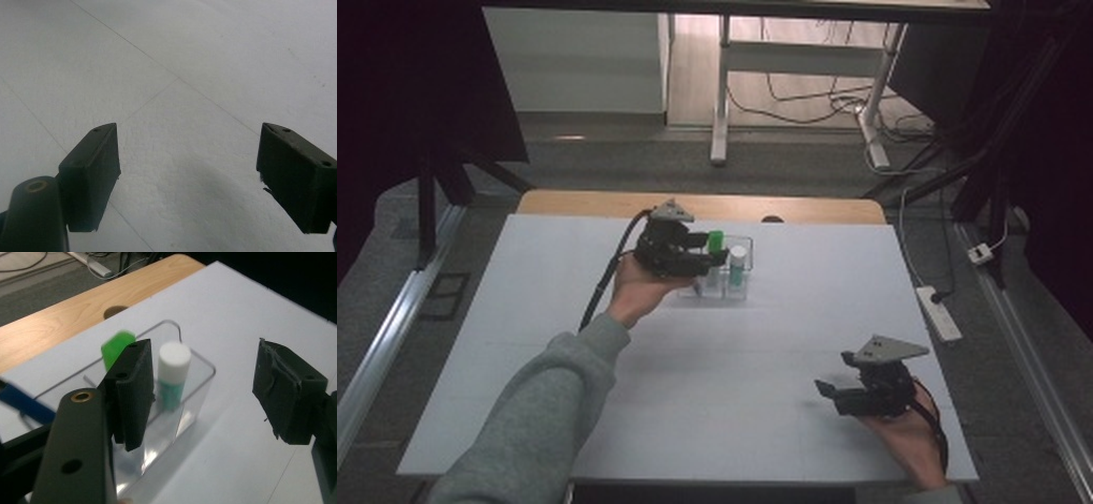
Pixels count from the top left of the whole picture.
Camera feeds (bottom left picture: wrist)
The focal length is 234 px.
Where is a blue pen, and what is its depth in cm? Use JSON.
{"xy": [15, 399], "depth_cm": 12.4}
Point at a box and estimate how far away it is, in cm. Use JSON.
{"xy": [198, 378], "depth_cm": 20.2}
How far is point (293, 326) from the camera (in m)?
0.39
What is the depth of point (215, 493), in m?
0.22
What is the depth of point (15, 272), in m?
1.40
